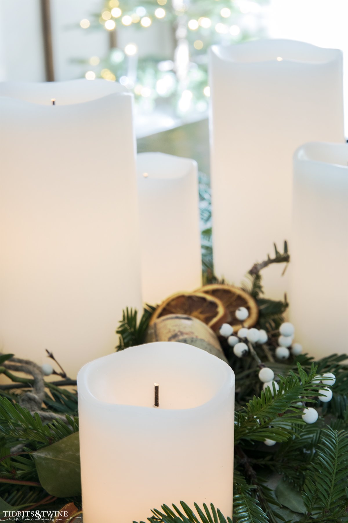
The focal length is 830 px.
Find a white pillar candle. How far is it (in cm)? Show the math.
Location: (168, 225)
Edges: (166, 155), (170, 294)
Size in the image = sqrt((170 - 166)^2 + (294 - 155)^2) = 139 px
True size: about 13.4 cm
Depth = focal length * true size / size in the image = 830 * 13.4 / 139 = 80.0 cm
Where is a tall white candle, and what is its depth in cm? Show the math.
Location: (264, 144)
Edges: (235, 282), (287, 42)
Size in the image = sqrt((287 - 235)^2 + (282 - 42)^2) = 246 px
True size: about 22.9 cm
Depth = focal length * true size / size in the image = 830 * 22.9 / 246 = 77.3 cm
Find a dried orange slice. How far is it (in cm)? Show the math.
Location: (193, 308)
Edges: (159, 305), (227, 312)
Size in the image = sqrt((227 - 159)^2 + (312 - 305)^2) = 68 px
True size: about 6.0 cm
Depth = focal length * true size / size in the image = 830 * 6.0 / 68 = 73.2 cm
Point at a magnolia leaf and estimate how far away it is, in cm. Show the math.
Location: (59, 467)
Edges: (59, 497), (61, 439)
Size in the image = sqrt((61 - 59)^2 + (497 - 439)^2) = 58 px
True size: about 3.8 cm
Depth = focal length * true size / size in the image = 830 * 3.8 / 58 = 54.4 cm
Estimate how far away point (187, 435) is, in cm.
48.2
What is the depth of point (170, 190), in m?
0.774
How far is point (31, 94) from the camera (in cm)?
73.8
